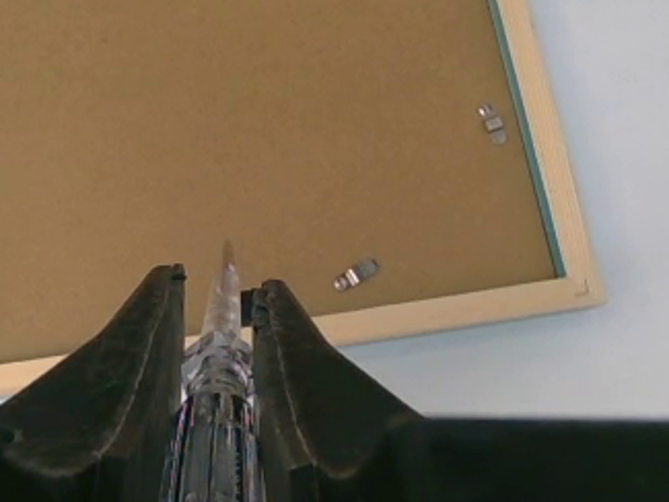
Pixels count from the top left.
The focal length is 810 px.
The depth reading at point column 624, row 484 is thirty-four millimetres.
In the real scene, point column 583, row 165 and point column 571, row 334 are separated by eighty-two millimetres, point to point.
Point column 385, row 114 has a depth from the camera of three hundred ninety-nine millimetres.
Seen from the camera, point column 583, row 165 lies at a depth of four hundred eight millimetres.
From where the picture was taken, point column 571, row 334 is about three hundred ninety-three millimetres away.
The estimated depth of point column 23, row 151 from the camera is three hundred seventy-nine millimetres.
